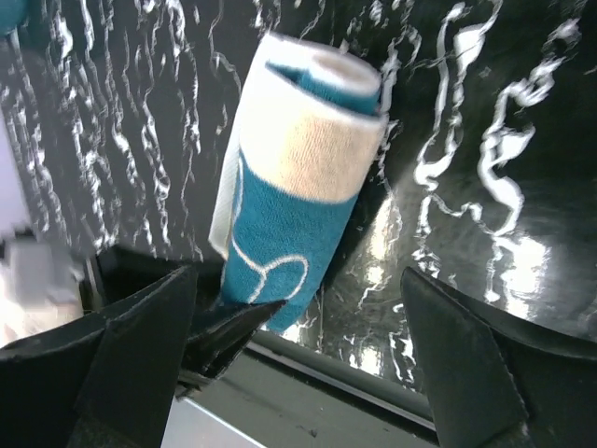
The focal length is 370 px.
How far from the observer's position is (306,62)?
19.1 cm

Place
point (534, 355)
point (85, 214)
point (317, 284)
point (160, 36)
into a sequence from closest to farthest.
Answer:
1. point (534, 355)
2. point (317, 284)
3. point (160, 36)
4. point (85, 214)

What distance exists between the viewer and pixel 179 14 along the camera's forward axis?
31.6 centimetres

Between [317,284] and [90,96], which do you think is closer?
[317,284]

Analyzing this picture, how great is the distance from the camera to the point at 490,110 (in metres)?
0.210

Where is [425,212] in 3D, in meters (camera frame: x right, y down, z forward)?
(0.084, -0.011, 0.248)

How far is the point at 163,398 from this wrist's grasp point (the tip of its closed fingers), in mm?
65

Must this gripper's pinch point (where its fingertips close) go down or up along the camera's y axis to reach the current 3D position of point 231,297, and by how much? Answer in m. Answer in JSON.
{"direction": "down", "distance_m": 0.030}

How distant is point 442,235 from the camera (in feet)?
0.809

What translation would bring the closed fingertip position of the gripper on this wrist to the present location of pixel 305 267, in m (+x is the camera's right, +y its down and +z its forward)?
(0.004, 0.007, 0.097)

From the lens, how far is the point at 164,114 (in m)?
0.363

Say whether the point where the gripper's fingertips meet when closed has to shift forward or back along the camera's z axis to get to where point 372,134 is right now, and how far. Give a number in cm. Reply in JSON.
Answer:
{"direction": "forward", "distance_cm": 5.4}

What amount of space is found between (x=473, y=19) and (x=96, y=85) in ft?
1.291

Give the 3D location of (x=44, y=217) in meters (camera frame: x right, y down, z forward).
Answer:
(-0.426, -0.017, 0.597)

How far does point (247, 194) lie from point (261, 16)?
0.500ft

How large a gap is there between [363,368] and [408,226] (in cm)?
13.8

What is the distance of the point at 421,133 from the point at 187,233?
0.877 feet

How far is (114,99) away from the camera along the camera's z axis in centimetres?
40.1

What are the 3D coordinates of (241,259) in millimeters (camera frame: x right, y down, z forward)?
(-39, 20, 235)

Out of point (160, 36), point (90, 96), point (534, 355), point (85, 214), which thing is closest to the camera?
point (534, 355)

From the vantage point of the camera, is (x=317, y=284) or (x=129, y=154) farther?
(x=129, y=154)

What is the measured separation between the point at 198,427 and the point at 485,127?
0.516 m

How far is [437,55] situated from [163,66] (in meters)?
0.254

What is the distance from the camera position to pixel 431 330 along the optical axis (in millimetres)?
116

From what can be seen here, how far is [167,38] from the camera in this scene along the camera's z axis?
0.332 m

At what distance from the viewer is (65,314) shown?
0.182m

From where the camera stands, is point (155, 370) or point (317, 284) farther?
point (317, 284)
